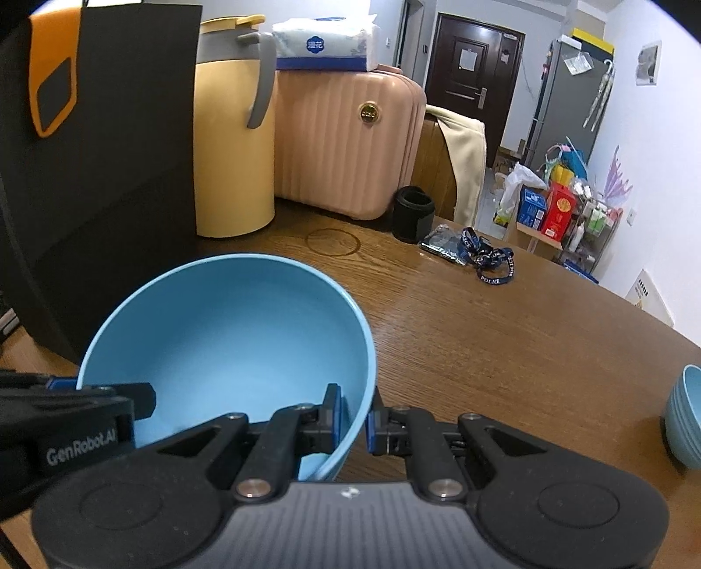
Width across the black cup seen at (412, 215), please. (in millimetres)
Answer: About 66 mm across.
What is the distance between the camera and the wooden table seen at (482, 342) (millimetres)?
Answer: It's 355 mm away.
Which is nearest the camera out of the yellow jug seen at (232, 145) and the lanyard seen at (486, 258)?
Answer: That would be the yellow jug.
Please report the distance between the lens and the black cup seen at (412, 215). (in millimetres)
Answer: Around 463 mm.
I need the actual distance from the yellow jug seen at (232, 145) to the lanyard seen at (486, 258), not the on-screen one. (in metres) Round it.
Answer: I'd say 0.40 m.
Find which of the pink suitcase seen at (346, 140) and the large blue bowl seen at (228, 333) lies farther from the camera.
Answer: The pink suitcase, I'd say.
